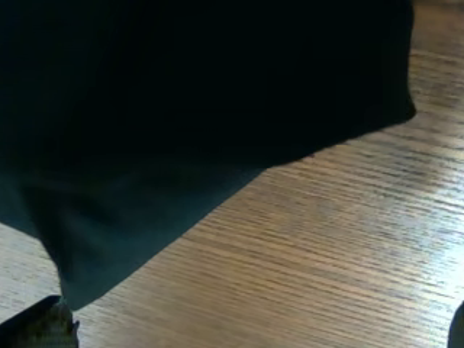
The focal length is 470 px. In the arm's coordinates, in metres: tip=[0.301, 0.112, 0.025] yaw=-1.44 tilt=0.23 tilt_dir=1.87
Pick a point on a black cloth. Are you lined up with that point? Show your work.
Black cloth: at (90, 50)
Spot straight below the gripper: (292, 220)
Error right in the image ≈ -0.051 m
Error up in the image ≈ 0.044 m
Image right, in the arm's axes = (cos(yaw), sin(yaw)) = (cos(-1.44), sin(-1.44)) = (0.130, -0.991)
Image up, in the arm's axes = (-sin(yaw), cos(yaw)) = (0.991, 0.130)
Move = error right * image right + error up * image up = -0.051 * (0.130, -0.991) + 0.044 * (0.991, 0.130) = (0.037, 0.056) m
Target = tip + move = (0.301, 0.112) + (0.037, 0.056) = (0.338, 0.168) m
Length of the move = sqrt(0.037^2 + 0.056^2) = 0.067 m
Lined up (within 0.02 m)? 0.067 >= 0.02, so no
